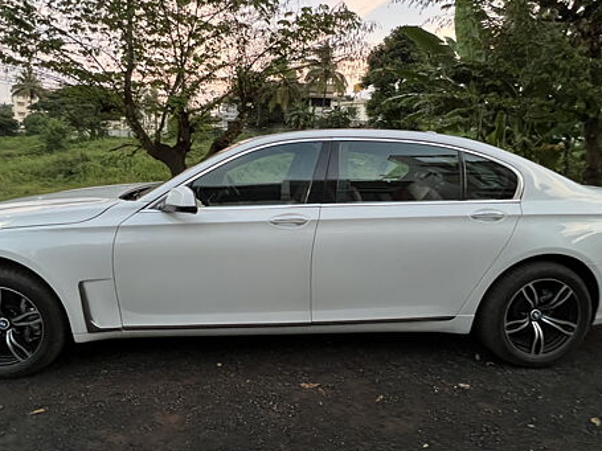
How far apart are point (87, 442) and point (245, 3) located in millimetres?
6421

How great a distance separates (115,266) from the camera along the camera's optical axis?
250 centimetres

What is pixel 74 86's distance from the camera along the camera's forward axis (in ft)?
20.6

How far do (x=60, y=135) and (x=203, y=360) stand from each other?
16646 millimetres

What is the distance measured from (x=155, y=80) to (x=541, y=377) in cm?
621

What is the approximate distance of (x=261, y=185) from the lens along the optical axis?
8.81ft

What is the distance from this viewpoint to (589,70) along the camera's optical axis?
5.91 meters

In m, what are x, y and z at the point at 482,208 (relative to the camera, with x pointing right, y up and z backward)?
(1.12, 0.11, -2.72)

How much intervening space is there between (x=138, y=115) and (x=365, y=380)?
5.87 metres

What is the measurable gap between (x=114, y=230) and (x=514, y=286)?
2.48m

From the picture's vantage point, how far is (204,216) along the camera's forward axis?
2518 mm

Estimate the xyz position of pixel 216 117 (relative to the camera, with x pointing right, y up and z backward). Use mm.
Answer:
(-1549, 1982, -7616)

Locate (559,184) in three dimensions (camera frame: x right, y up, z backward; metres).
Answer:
(1.68, 0.27, -2.88)

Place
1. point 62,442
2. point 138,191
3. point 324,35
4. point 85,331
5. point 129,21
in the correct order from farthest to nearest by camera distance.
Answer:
point 324,35 → point 129,21 → point 138,191 → point 85,331 → point 62,442

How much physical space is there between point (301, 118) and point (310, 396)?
18802 mm

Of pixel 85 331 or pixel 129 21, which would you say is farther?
pixel 129 21

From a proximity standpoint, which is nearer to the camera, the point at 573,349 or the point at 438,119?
the point at 573,349

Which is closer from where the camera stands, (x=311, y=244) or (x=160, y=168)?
(x=311, y=244)

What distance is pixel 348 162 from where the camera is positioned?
270 cm

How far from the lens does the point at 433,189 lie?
109 inches

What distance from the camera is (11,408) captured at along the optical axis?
7.72ft

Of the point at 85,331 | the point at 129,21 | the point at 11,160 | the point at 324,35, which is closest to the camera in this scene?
the point at 85,331

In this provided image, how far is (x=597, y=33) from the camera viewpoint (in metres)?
6.27
